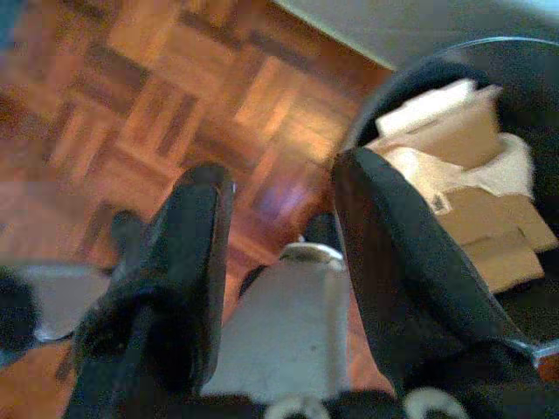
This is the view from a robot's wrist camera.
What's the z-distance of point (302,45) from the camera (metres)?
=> Close to 0.621 m.
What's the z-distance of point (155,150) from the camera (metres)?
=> Close to 0.656 m.
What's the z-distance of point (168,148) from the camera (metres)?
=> Close to 0.654 m.
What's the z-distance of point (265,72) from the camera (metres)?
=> Close to 0.631 m.
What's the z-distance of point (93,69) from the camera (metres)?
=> Close to 0.647 m.
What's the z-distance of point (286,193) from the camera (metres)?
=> Close to 0.654 m.
